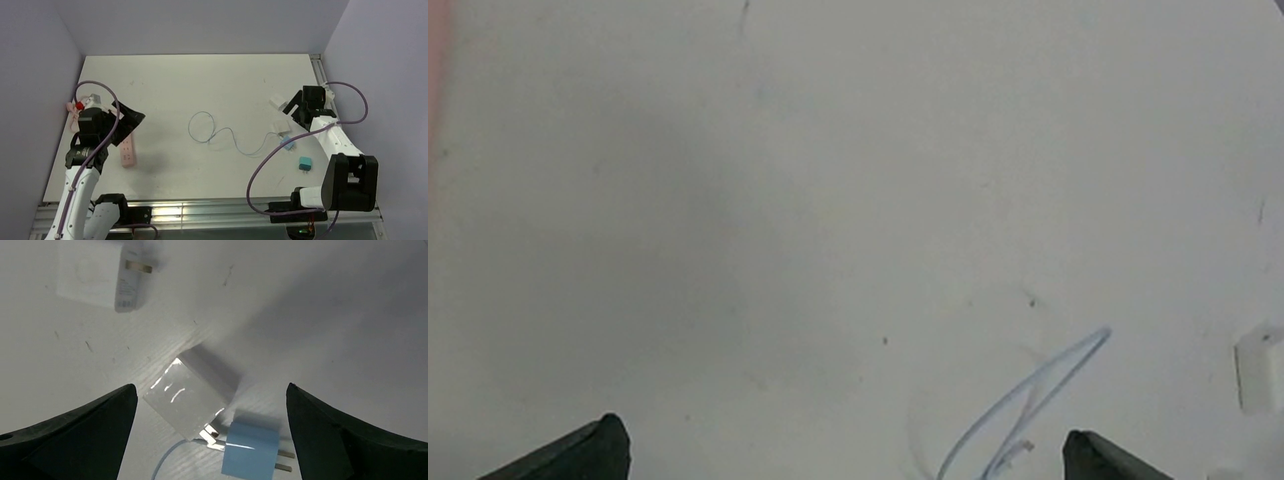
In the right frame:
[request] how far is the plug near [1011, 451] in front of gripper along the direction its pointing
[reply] Approx. 6.4 in.
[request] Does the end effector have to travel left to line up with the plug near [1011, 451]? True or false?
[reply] False.
